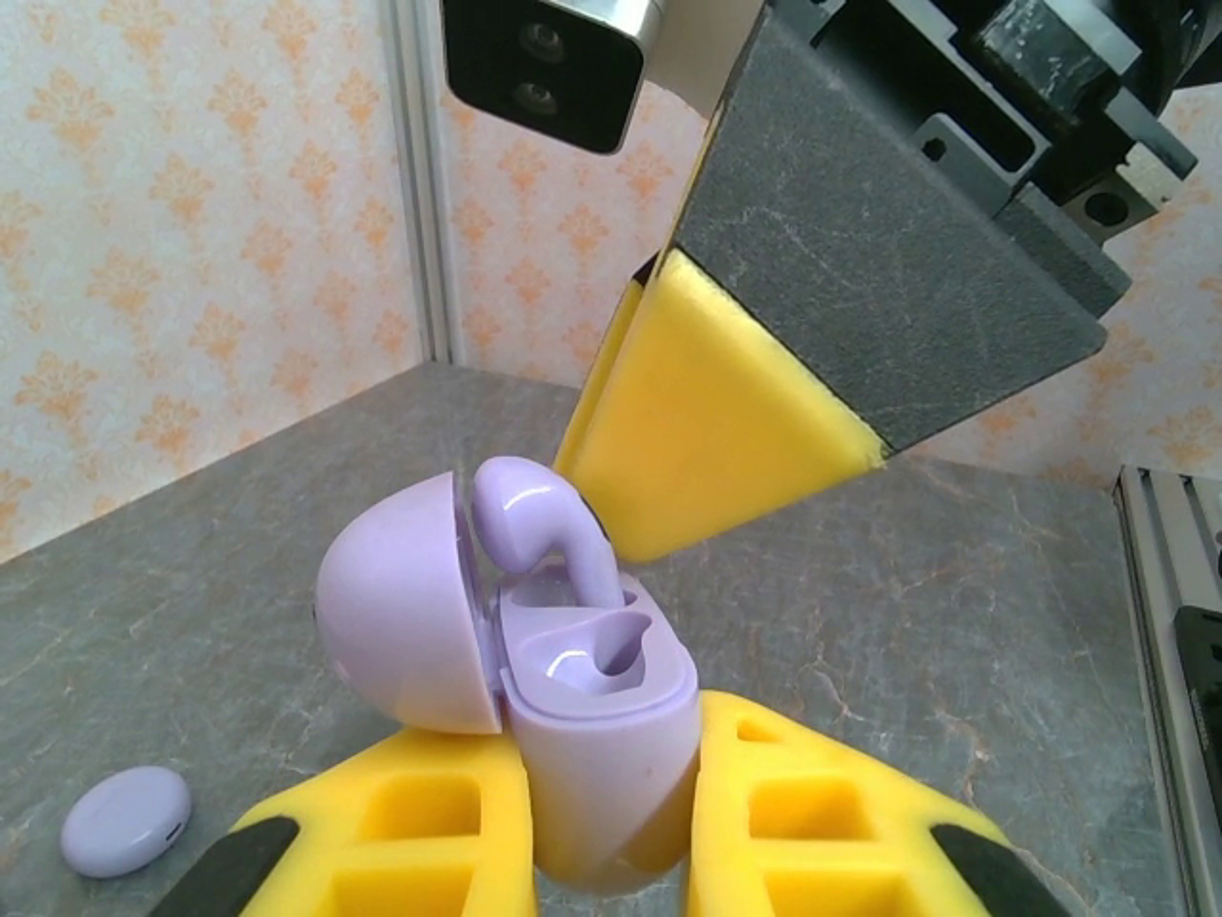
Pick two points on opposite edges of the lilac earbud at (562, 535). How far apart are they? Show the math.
Real size ≈ 2.0 cm
Edge pixels: (471, 498), (614, 556)
Size in pixels = √((614 - 471)² + (556 - 498)²) = 154 px
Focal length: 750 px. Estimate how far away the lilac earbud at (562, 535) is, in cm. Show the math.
Distance = focal length · real size / size in pixels = 750 · 2.0 / 154 = 9.7 cm
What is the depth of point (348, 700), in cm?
41.0
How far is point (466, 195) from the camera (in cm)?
84.1
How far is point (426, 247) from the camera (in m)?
0.86
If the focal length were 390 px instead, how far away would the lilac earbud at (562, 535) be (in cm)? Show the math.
Distance = focal length · real size / size in pixels = 390 · 2.0 / 154 = 5.1 cm
